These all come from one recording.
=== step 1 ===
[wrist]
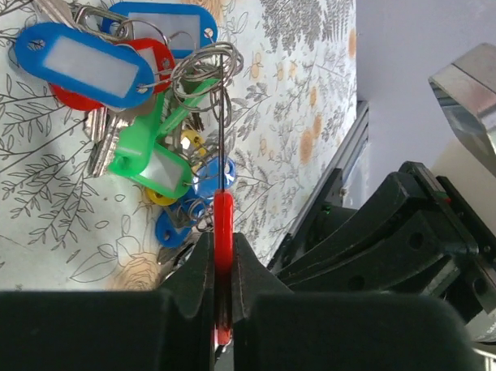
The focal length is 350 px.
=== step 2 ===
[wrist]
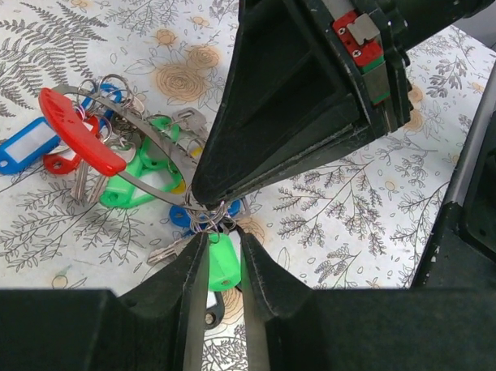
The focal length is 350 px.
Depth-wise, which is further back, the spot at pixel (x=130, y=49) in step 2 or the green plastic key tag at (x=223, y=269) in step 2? spot at pixel (x=130, y=49) in step 2
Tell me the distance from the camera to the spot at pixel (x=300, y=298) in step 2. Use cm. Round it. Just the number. 8
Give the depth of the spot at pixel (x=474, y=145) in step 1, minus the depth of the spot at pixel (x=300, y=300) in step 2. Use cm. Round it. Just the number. 7
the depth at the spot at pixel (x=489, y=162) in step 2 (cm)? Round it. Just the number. 33
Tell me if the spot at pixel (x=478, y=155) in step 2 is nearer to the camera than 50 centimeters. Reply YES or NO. YES.
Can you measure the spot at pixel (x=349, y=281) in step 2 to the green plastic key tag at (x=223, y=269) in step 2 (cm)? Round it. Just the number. 10
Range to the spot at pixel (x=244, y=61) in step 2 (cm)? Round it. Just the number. 15
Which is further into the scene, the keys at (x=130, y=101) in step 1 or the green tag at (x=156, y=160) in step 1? green tag
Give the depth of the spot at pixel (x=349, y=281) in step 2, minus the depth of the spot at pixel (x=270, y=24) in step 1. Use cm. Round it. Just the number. -4
